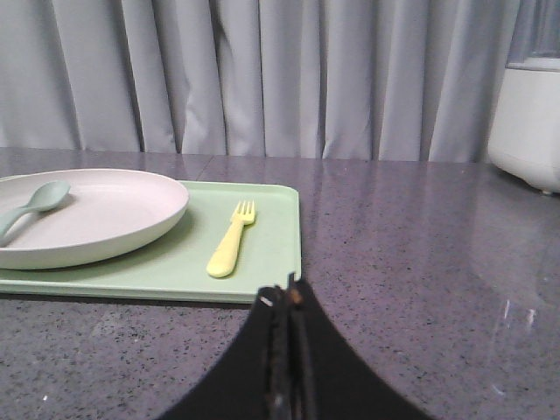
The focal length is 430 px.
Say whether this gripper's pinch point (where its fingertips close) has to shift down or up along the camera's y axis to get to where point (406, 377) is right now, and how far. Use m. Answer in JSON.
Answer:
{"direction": "down", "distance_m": 0.069}

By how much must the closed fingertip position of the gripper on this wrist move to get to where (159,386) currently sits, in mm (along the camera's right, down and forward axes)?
(-67, 69, 119)

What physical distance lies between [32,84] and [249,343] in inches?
31.51

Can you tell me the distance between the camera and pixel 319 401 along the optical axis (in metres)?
0.064

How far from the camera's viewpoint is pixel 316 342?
0.083 meters

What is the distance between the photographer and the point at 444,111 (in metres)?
0.714

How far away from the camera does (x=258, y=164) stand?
0.701 meters

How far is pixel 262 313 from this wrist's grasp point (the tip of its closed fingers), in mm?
23

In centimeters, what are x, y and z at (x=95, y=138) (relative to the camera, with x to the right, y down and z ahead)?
(-31.9, -10.7, 76.2)

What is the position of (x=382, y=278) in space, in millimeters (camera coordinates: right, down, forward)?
(87, 65, 354)

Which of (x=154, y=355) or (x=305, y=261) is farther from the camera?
(x=305, y=261)

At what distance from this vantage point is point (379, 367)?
0.253 meters

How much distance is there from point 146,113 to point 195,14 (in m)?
0.184

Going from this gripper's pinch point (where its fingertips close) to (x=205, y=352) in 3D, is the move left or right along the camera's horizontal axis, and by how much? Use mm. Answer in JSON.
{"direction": "left", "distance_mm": 47}

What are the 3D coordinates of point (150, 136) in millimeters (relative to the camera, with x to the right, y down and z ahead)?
(-222, -112, 761)

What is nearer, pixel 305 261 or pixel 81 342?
pixel 81 342

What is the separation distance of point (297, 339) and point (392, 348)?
208 millimetres

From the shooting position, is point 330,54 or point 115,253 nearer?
point 115,253

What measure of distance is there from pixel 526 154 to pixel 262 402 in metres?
0.619

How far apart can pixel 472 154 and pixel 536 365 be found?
1.807 ft

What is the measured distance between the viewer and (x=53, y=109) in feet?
2.458

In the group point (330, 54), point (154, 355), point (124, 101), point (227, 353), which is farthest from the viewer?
point (124, 101)

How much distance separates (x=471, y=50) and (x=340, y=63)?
0.663 ft

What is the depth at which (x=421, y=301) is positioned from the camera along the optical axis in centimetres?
32.3

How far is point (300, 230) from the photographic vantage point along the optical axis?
44.6cm

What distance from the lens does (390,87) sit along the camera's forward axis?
0.699 meters

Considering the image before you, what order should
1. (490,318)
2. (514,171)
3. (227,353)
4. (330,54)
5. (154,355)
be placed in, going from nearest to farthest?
1. (227,353)
2. (154,355)
3. (490,318)
4. (514,171)
5. (330,54)
